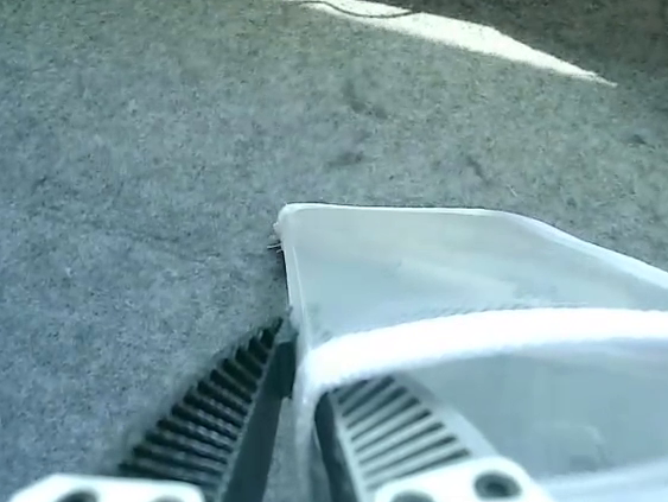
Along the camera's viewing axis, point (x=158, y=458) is 89mm out.
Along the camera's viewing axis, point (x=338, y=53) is 353mm out.
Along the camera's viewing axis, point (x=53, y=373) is 269mm out.
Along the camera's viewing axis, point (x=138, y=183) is 311mm out.
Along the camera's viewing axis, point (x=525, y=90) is 347mm out.
